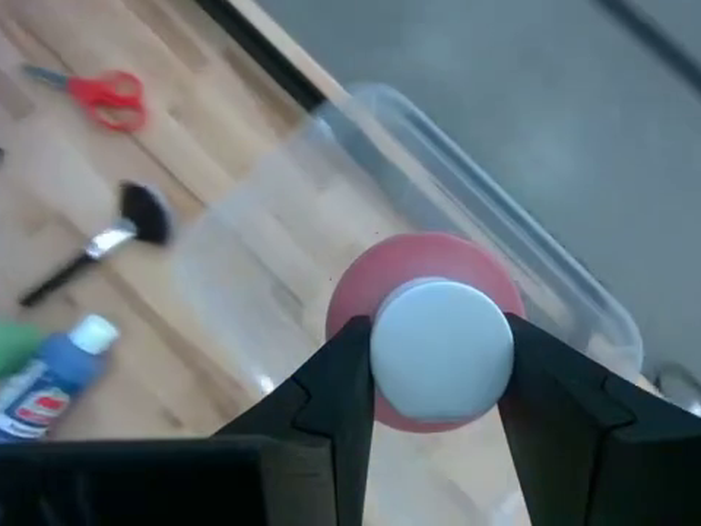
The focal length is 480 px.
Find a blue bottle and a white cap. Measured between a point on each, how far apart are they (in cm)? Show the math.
Blue bottle: at (37, 395), depth ≈ 36.2 cm
White cap: at (95, 333), depth ≈ 38.5 cm
Difference across the image ≈ 5.4 cm
Depth difference = 38.5 - 36.2 = 2.3 cm
Distance = √(difference across the image² + depth difference²) = √(5.4² + 2.3²) = 5.9 cm
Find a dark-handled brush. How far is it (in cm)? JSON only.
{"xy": [143, 224], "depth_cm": 43.0}
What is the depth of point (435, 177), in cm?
33.1
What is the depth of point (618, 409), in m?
0.065
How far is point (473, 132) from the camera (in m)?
1.381
